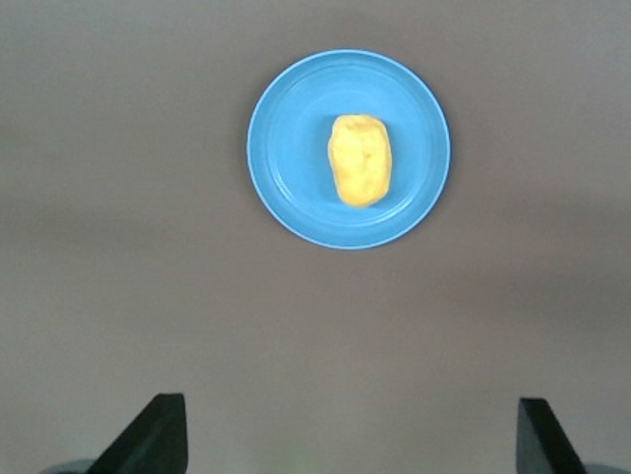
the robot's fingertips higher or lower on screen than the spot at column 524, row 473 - higher
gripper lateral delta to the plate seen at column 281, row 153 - 99mm left
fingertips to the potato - 383mm
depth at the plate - 571mm
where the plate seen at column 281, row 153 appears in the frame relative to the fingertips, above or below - above
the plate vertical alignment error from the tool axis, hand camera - 64mm up
